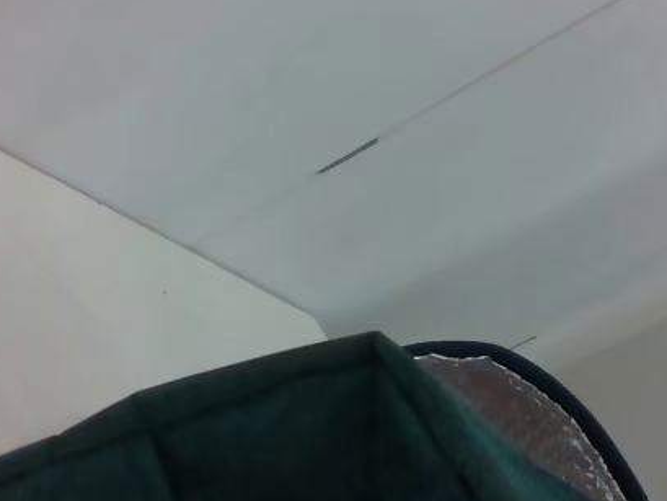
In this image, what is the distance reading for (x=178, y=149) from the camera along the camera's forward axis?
0.534 meters

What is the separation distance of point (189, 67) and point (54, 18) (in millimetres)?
79

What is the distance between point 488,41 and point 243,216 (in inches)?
7.32

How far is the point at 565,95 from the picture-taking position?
0.664 m

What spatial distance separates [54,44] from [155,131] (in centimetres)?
9.5

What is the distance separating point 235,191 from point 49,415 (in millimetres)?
239

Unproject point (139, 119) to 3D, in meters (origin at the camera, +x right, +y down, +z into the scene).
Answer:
(-0.096, -0.064, 0.496)

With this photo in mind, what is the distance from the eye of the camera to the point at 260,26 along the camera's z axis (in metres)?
0.468

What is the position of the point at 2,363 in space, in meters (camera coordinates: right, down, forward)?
(-0.128, 0.043, 0.381)

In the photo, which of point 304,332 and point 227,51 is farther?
point 304,332

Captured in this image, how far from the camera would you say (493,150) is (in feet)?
2.286

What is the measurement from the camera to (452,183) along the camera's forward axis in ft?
2.356

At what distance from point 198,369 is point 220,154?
0.404 feet

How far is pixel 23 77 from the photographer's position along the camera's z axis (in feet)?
1.424

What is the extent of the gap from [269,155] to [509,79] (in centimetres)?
15.5

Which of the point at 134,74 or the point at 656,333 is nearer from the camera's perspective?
the point at 134,74

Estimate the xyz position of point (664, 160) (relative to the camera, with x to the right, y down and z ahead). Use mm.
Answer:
(278, -75, 852)

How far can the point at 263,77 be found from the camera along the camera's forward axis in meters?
0.506

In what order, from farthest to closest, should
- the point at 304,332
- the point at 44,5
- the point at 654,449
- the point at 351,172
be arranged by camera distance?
the point at 654,449
the point at 304,332
the point at 351,172
the point at 44,5

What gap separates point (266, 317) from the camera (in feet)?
2.422

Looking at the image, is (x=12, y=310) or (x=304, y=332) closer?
(x=12, y=310)

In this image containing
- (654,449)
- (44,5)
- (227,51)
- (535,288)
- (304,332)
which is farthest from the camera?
(654,449)

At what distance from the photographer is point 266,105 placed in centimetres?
53.0
